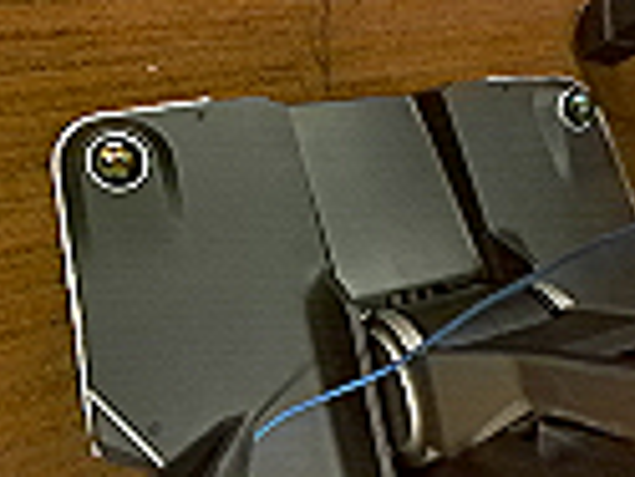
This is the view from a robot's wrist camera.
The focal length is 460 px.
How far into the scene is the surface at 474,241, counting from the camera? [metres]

0.524

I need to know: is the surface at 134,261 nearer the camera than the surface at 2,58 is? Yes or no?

Yes

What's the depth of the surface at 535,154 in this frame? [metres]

0.554

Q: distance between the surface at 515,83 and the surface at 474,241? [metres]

0.215

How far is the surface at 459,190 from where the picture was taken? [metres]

0.533

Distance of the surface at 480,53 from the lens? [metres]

0.878

